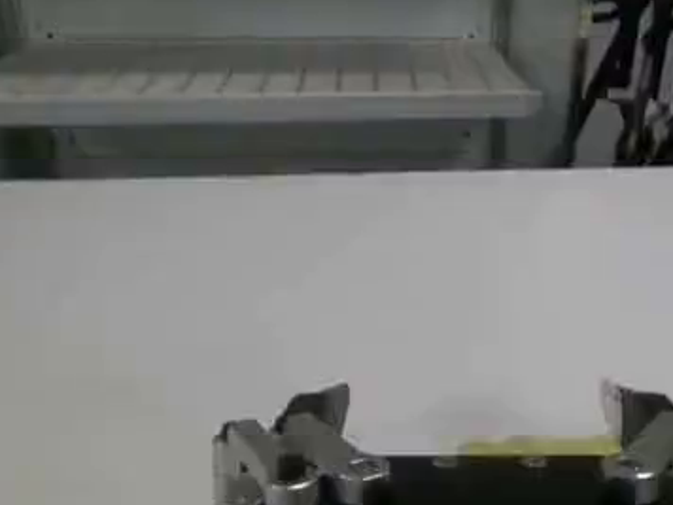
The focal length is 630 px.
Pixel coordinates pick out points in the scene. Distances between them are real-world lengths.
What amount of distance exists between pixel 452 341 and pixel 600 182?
23.8 cm

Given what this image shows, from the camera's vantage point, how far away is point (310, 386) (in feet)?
0.932

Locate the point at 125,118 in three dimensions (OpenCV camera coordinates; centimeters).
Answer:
(-29.0, -18.9, 93.5)

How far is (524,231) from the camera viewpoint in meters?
0.399

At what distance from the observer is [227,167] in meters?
1.308

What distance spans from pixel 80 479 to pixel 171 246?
0.179m

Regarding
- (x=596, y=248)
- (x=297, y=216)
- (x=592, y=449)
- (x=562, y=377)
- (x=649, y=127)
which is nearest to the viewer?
(x=592, y=449)

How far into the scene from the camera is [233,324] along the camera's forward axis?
13.02 inches

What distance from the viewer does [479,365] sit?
0.944 feet

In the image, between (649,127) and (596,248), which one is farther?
(649,127)

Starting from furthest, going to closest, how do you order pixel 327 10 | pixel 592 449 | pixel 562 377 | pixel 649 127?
pixel 327 10, pixel 649 127, pixel 562 377, pixel 592 449

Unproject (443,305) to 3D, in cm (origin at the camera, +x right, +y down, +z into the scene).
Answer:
(5.8, 2.9, 33.3)

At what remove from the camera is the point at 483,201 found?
0.442 metres

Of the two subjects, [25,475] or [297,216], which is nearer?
[25,475]

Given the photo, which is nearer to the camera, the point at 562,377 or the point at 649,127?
the point at 562,377

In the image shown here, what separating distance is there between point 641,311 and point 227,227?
26.2cm

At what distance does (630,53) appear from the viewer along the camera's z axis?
1.030 m

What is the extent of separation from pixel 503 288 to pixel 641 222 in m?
0.138

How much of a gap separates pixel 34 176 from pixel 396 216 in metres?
1.094

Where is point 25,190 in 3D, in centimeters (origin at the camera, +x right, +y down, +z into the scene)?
(-22.1, -4.5, 49.3)

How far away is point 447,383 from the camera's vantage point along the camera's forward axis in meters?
0.279

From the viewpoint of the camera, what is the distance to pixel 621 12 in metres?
1.050
